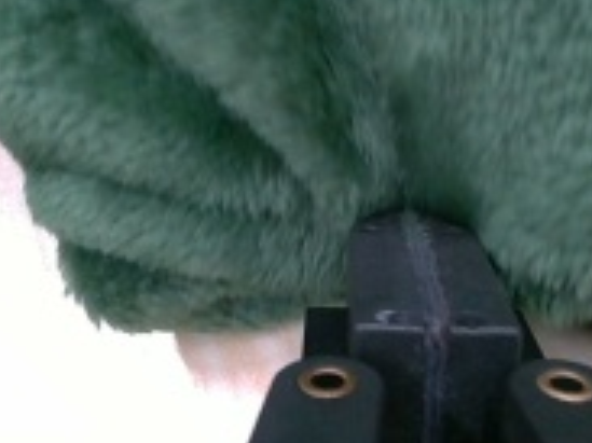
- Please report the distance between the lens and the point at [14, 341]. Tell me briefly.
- The scene depth at the point at [14, 341] is 13.5 cm.
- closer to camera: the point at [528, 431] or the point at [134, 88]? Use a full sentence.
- Looking at the point at [528, 431] and the point at [134, 88], what sits nearer the lens is the point at [528, 431].
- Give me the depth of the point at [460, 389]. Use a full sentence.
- The z-distance from the camera to the point at [460, 389] is 7.4 cm.
